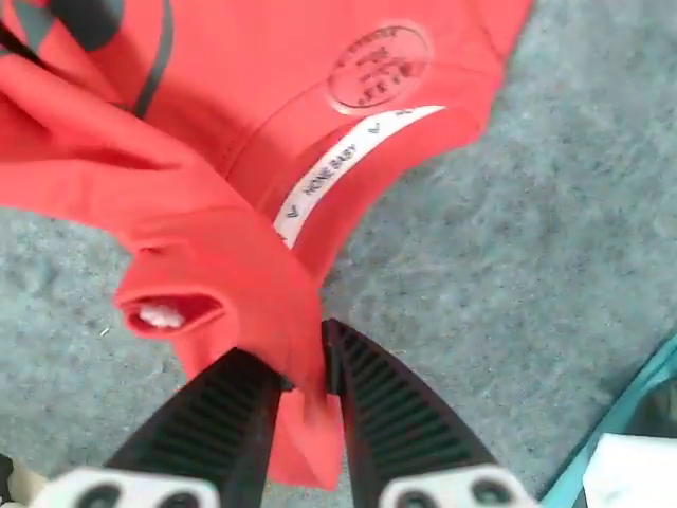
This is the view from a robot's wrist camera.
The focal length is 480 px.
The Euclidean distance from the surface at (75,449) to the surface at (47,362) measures 4.5 centimetres.
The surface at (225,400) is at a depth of 10.0 centimetres.
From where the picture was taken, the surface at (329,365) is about 12.2 centimetres away.
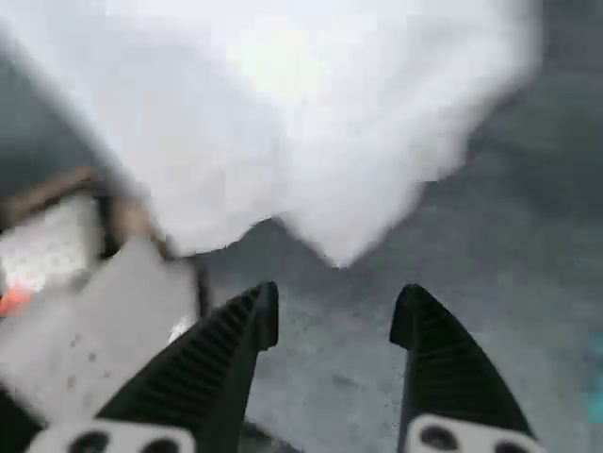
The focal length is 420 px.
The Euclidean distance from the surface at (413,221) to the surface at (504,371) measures 10.3 centimetres.
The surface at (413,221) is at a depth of 19.0 centimetres.
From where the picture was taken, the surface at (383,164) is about 17.9 centimetres away.
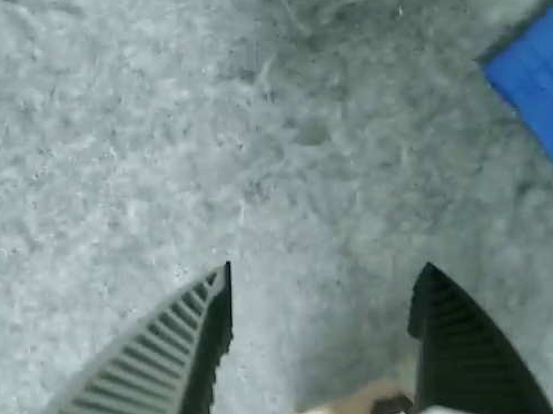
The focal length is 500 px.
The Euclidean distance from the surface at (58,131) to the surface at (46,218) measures 3.6 centimetres.
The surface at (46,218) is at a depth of 20.1 centimetres.
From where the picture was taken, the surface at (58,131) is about 19.1 centimetres away.
